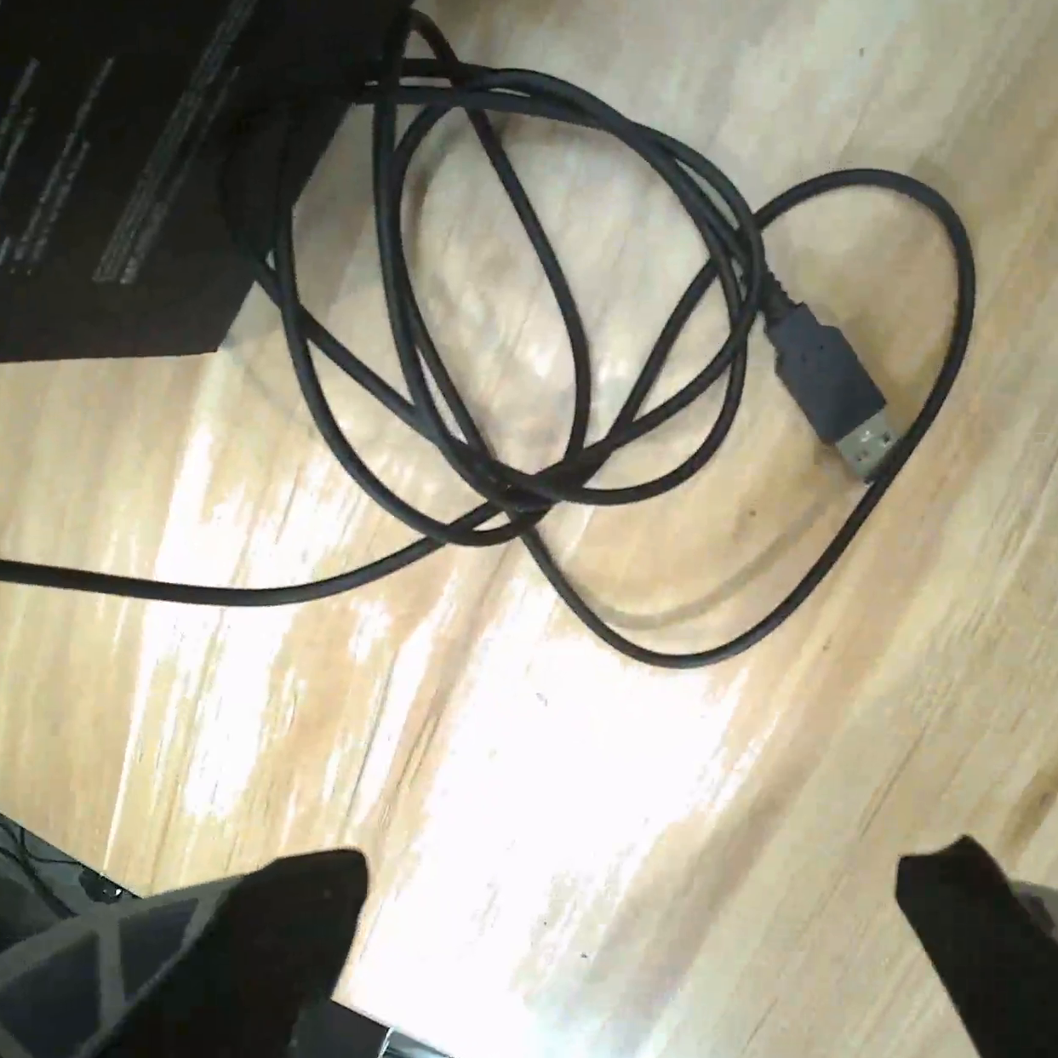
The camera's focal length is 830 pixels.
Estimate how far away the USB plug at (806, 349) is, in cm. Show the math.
Actual size ~ 4.6 cm
Edge pixels: (763, 284), (884, 465)
Size in pixels = sqrt((884 - 763)**2 + (465 - 284)**2) = 218 px
Depth = focal length * actual size / size in pixels = 830 * 4.6 / 218 = 17.5 cm
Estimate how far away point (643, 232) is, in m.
0.169
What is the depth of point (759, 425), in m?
0.180
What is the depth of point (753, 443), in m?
0.181
